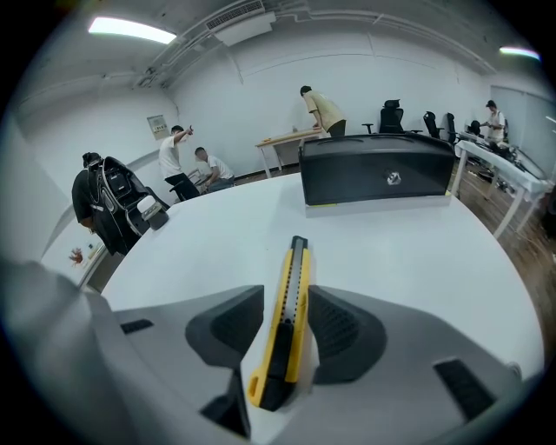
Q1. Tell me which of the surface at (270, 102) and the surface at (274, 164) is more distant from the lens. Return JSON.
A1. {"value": "surface at (274, 164)"}

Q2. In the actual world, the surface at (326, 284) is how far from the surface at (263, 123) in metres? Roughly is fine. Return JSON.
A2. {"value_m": 3.0}

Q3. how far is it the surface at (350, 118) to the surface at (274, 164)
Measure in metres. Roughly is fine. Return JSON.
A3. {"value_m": 1.9}

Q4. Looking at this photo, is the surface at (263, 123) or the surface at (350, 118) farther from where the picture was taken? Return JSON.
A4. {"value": "surface at (263, 123)"}

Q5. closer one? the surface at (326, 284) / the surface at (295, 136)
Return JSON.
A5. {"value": "surface at (326, 284)"}

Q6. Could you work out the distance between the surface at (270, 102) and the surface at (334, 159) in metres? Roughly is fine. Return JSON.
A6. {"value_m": 2.9}

